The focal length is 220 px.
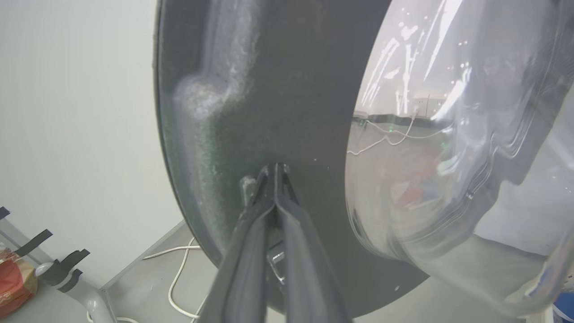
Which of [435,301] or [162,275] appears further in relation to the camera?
[162,275]

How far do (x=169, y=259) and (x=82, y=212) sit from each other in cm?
32.9

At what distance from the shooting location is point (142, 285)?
72.7cm

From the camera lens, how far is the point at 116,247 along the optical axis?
68.5 cm

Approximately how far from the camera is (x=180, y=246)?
0.846 meters

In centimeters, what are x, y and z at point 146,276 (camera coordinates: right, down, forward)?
(-48.6, 42.6, 75.6)

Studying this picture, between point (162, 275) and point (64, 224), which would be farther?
point (162, 275)

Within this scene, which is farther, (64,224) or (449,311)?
(64,224)

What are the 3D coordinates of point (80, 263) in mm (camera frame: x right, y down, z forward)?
(-612, 323, 630)

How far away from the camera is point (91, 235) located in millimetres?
635

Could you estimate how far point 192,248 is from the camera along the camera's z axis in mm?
811

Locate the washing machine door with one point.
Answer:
[287, 89]

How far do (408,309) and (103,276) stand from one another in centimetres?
88.4

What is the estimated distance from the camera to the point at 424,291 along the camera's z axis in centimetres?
50.2

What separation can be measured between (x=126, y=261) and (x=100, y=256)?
78 mm

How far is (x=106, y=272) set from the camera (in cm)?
67.9

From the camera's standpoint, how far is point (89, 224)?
2.055ft

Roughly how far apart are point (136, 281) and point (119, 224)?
0.238 metres
